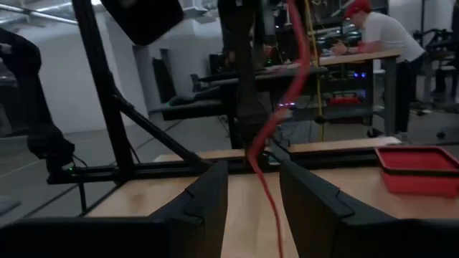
In which direction and by how much should the end effector translate sideways to align with the red tray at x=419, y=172 (centimetres)?

right 30.0 centimetres

Determine the axial distance between the fingertips and the red tray. (in centimetres)

approximately 23.5 centimetres

Operator here: in the gripper camera, should I jog up or down to aim at the red tray?

down

